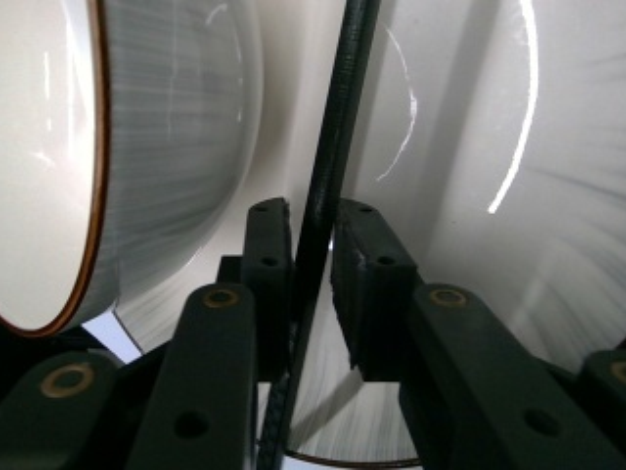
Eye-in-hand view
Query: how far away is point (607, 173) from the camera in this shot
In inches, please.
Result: about 3.0 inches
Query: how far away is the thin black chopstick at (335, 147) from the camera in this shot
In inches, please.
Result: about 3.7 inches
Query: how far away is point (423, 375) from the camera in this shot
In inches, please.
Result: about 2.8 inches
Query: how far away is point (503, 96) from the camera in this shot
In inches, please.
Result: about 3.5 inches
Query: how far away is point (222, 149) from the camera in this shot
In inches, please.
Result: about 3.2 inches
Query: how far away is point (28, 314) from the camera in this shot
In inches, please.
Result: about 3.8 inches
